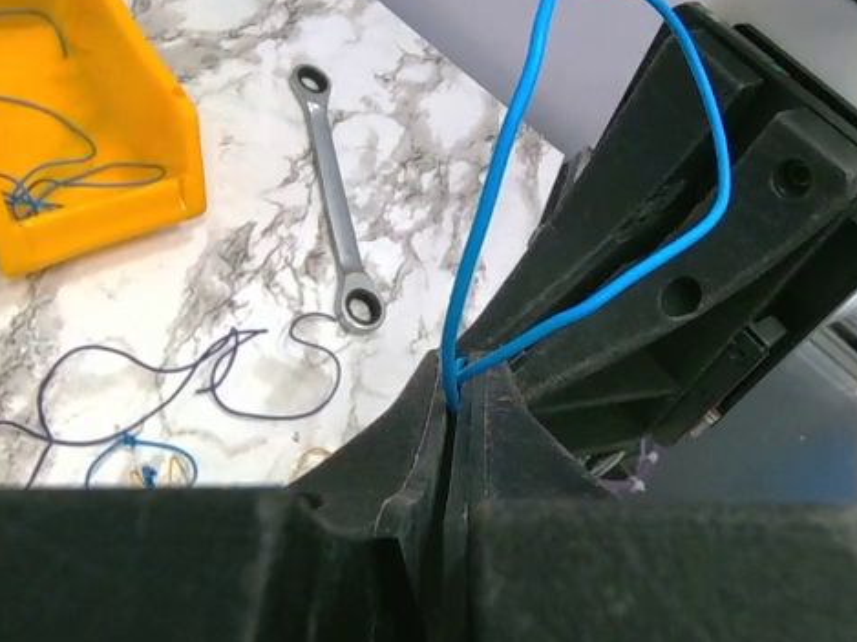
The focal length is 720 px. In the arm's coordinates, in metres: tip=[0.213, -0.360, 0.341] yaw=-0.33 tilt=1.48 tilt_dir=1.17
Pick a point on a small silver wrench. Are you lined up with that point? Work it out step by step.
Small silver wrench: at (357, 302)
Spot straight below the gripper: (137, 596)
Error right in the picture ~ 0.098 m
Error up in the picture ~ 0.209 m
Picture right, in the arm's axes = (cos(yaw), sin(yaw)) = (cos(-0.33), sin(-0.33)) = (0.946, -0.324)
Picture up, in the arm's axes = (-sin(yaw), cos(yaw)) = (0.324, 0.946)
Move = error right * picture right + error up * picture up = 0.098 * (0.946, -0.324) + 0.209 * (0.324, 0.946) = (0.160, 0.166) m
Target = tip + move = (0.213, -0.360) + (0.160, 0.166) = (0.373, -0.194) m
Distance to move = sqrt(0.160**2 + 0.166**2) = 0.231 m
Lined up (within 0.02 m)? 0.231 >= 0.02, so no
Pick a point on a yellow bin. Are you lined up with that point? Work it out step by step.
Yellow bin: at (97, 77)
Spot straight below the gripper: (137, 596)
Error right in the picture ~ -0.108 m
Error up in the picture ~ 0.296 m
Picture right, in the arm's axes = (cos(yaw), sin(yaw)) = (cos(-0.33), sin(-0.33)) = (0.946, -0.324)
Picture up, in the arm's axes = (-sin(yaw), cos(yaw)) = (0.324, 0.946)
Move = error right * picture right + error up * picture up = -0.108 * (0.946, -0.324) + 0.296 * (0.324, 0.946) = (-0.006, 0.315) m
Target = tip + move = (0.213, -0.360) + (-0.006, 0.315) = (0.207, -0.045) m
Distance to move = sqrt((-0.006)**2 + 0.315**2) = 0.315 m
Lined up (within 0.02 m)? 0.315 >= 0.02, so no
